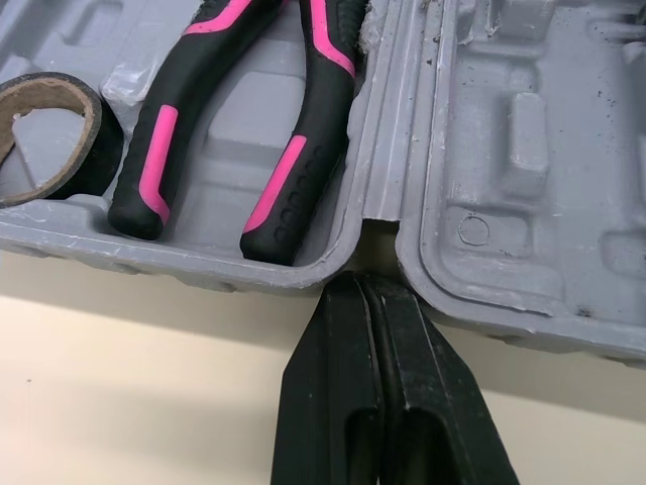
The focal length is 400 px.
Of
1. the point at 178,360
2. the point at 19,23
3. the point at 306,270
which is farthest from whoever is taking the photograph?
the point at 19,23

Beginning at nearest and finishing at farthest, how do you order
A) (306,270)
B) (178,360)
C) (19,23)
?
1. (306,270)
2. (178,360)
3. (19,23)

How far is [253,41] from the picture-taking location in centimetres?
12.5

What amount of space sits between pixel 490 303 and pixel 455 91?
6.6 cm

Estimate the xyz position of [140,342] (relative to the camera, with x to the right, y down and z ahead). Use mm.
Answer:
(-47, 25, 100)

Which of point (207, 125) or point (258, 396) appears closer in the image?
point (258, 396)

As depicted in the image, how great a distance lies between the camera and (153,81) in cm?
10.4

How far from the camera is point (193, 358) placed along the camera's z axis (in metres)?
0.098

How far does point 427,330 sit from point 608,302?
0.162 feet

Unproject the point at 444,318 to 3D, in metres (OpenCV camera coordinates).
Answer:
(0.024, 0.015, 0.080)

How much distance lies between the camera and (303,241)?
0.305ft

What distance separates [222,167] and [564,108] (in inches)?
3.81

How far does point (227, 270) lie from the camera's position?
0.080m

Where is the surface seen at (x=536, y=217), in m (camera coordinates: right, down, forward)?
(0.052, -0.007, 0.098)

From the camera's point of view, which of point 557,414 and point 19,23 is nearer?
point 557,414

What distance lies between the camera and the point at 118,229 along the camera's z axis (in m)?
0.091

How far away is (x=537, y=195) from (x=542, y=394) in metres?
0.048

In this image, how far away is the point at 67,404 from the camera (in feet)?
0.317

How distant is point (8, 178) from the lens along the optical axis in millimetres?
110

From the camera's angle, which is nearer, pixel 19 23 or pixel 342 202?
pixel 342 202

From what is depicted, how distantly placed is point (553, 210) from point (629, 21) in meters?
0.067

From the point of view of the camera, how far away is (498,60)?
0.117 meters

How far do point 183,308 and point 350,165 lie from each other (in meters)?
0.055
